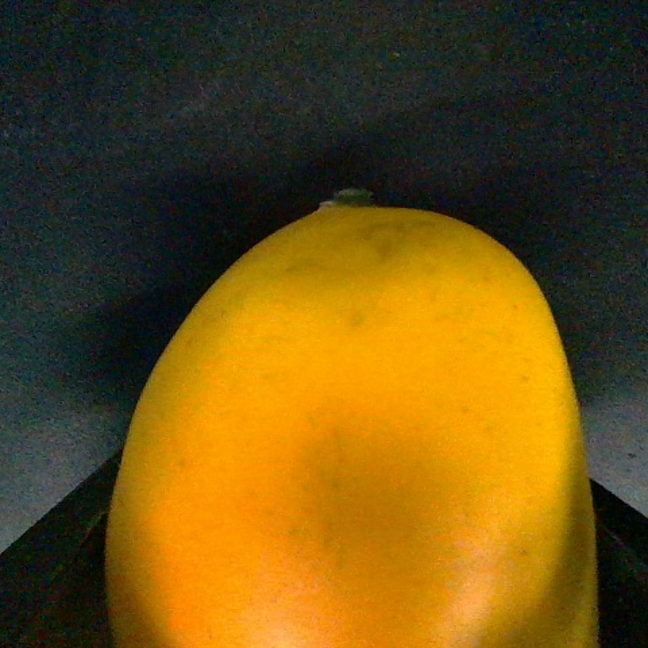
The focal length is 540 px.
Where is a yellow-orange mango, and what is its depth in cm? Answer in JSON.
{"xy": [359, 431], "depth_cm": 6.2}
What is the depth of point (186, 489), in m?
0.06
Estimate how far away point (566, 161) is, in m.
0.10
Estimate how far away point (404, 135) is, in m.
0.10
